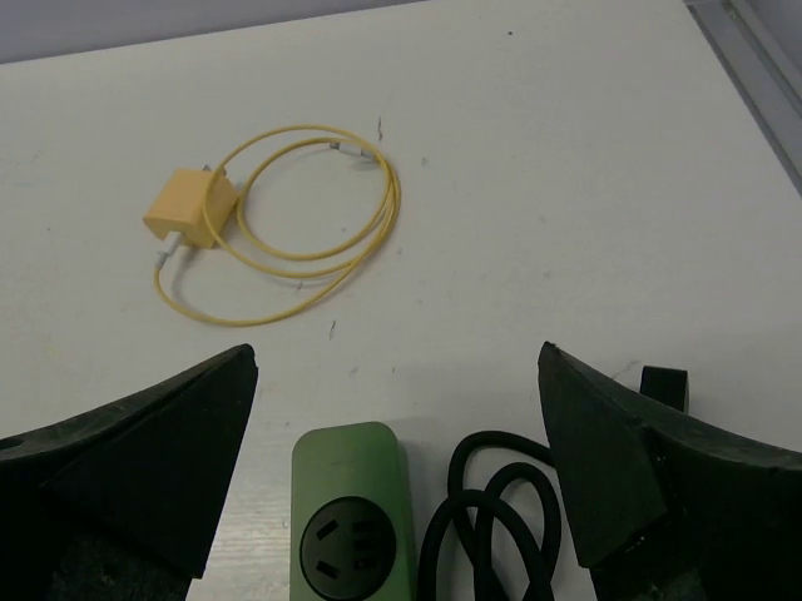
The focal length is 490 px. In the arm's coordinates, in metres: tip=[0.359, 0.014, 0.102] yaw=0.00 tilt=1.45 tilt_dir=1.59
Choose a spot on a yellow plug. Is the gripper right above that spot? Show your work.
Yellow plug: pixel (177, 209)
Spot straight below the gripper: (431, 448)
Gap right in the image ~ -0.150 m
Gap up in the image ~ 0.140 m
Image right, in the arm's axes = (cos(yaw), sin(yaw)) = (cos(0.00), sin(0.00)) = (1.000, 0.000)
Image up, in the arm's axes = (-sin(yaw), cos(yaw)) = (0.000, 1.000)
Move = gap right * image right + gap up * image up = -0.150 * (1.000, 0.000) + 0.140 * (0.000, 1.000) = (-0.150, 0.140) m
New position = tip + move = (0.359, 0.014) + (-0.150, 0.140) = (0.209, 0.154) m
Distance to move = sqrt((-0.150)**2 + 0.140**2) = 0.205 m
Lined up (within 0.02 m)? 0.205 >= 0.02, so no
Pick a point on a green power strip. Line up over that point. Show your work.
Green power strip: pixel (352, 503)
Spot straight below the gripper: (431, 448)
Gap right in the image ~ -0.027 m
Gap up in the image ~ -0.029 m
Image right, in the arm's axes = (cos(yaw), sin(yaw)) = (cos(0.00), sin(0.00)) = (1.000, 0.000)
Image up, in the arm's axes = (-sin(yaw), cos(yaw)) = (0.000, 1.000)
Move = gap right * image right + gap up * image up = -0.027 * (1.000, 0.000) + (-0.029) * (0.000, 1.000) = (-0.027, -0.029) m
New position = tip + move = (0.359, 0.014) + (-0.027, -0.029) = (0.332, -0.015) m
Distance to move = sqrt((-0.027)**2 + (-0.029)**2) = 0.040 m
Lined up before the move (within 0.02 m)? 0.040 >= 0.02, so no
